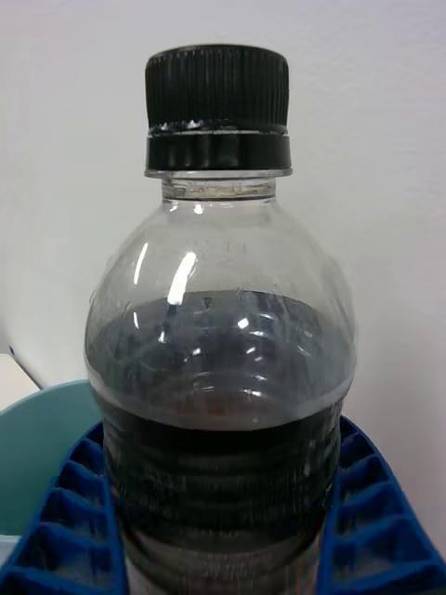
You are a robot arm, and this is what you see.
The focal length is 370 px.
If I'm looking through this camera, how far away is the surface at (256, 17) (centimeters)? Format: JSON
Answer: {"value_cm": 19.7}
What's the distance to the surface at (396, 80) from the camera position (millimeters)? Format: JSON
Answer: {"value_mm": 170}
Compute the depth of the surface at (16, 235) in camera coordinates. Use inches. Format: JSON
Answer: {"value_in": 23.1}
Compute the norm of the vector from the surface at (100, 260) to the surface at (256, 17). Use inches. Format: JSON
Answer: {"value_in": 10.9}
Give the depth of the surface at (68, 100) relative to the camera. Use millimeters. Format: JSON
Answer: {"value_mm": 357}
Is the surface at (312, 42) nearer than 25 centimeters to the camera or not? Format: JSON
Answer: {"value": true}
